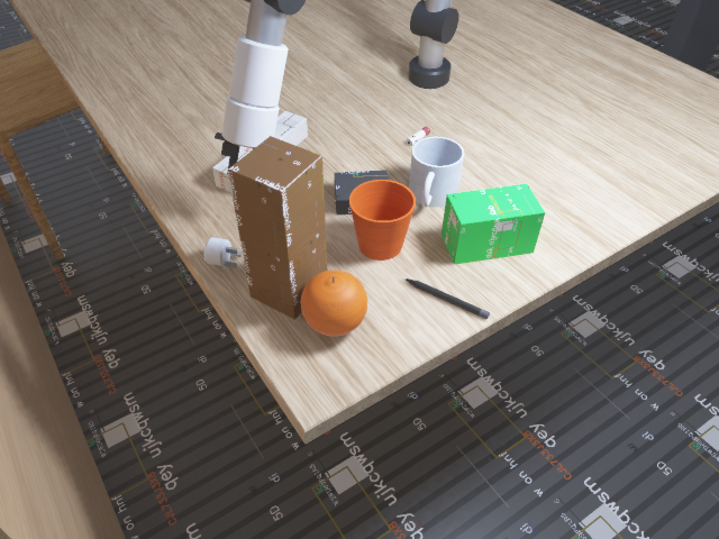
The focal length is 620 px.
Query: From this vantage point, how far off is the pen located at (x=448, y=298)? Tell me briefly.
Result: About 81.5 centimetres from the camera.
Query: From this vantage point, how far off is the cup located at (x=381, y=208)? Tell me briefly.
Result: About 89.1 centimetres from the camera.
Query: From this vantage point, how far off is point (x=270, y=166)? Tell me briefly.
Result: About 67.5 centimetres from the camera.
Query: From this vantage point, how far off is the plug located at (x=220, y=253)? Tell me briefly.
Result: About 83.9 centimetres from the camera.
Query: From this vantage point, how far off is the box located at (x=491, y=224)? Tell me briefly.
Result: About 82.6 centimetres from the camera.
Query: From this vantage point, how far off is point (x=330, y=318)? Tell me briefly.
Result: About 73.1 centimetres from the camera.
